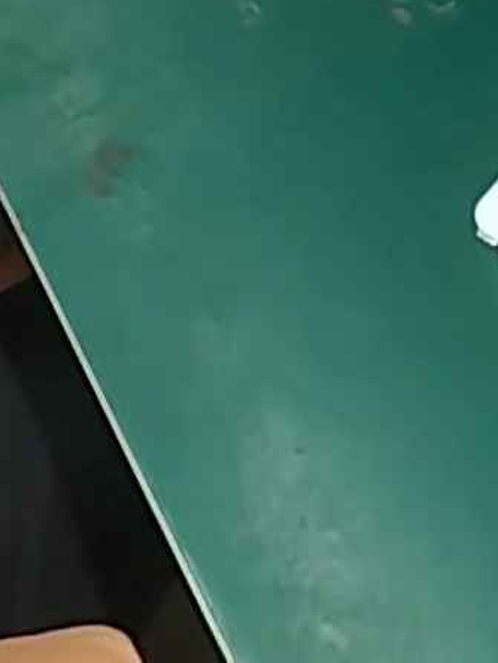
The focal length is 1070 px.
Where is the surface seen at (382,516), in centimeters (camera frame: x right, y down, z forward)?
(4.0, 5.4, 32.5)

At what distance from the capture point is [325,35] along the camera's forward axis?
1.295 feet

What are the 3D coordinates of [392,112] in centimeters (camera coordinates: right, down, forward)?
(5.2, -7.9, 38.2)

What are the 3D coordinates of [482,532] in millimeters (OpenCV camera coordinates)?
(69, 59, 324)

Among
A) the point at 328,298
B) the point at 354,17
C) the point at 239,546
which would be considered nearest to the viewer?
the point at 239,546

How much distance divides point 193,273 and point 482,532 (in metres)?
0.123

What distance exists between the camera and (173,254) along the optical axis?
14.23 inches

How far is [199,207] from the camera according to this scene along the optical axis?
368 mm

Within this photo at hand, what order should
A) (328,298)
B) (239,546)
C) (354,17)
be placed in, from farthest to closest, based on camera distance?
1. (354,17)
2. (328,298)
3. (239,546)

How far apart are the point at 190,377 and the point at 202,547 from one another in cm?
5.2

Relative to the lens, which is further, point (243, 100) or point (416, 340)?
point (243, 100)

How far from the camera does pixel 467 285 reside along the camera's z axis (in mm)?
354

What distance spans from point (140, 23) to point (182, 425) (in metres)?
0.158

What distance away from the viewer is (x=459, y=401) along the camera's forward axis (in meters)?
0.338

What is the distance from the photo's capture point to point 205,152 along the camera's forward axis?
375mm

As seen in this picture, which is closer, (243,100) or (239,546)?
(239,546)

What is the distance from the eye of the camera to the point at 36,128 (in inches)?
15.01

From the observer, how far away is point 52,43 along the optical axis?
15.52 inches

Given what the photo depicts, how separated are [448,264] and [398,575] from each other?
102 mm

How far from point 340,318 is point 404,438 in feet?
0.150

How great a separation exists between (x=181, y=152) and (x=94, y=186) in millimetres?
32

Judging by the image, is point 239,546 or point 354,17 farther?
point 354,17

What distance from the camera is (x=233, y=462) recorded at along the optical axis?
1.083 ft
